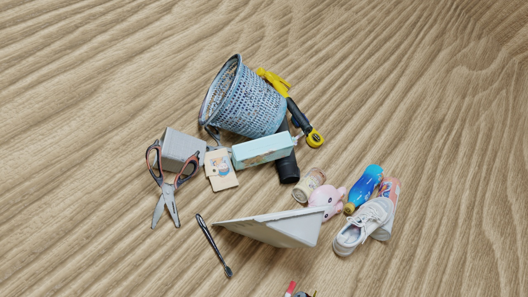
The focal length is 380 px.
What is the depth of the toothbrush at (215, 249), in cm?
95.7
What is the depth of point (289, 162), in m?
1.147
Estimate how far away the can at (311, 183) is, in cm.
114.9
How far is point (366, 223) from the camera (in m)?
1.066
